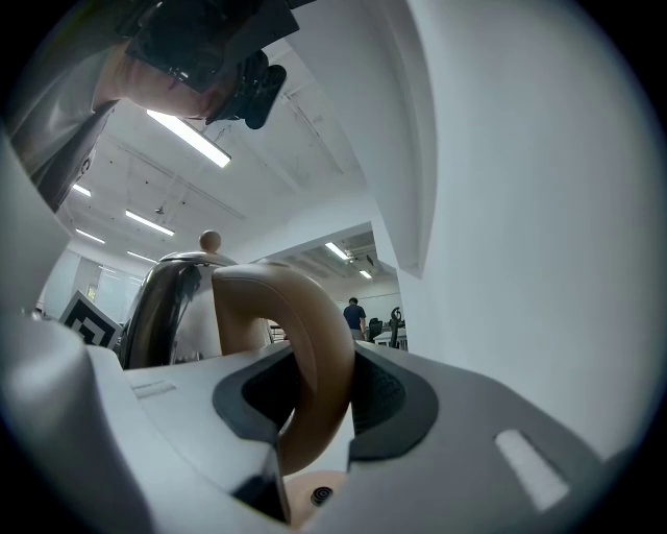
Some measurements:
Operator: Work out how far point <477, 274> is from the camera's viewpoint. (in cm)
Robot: 19.8cm.
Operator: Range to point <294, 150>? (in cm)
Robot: 188.5cm.
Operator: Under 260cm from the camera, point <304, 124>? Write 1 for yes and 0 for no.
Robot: 1
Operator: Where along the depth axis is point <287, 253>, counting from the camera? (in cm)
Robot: 239.2cm.
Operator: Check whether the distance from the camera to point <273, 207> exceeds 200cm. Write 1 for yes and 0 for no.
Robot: 1
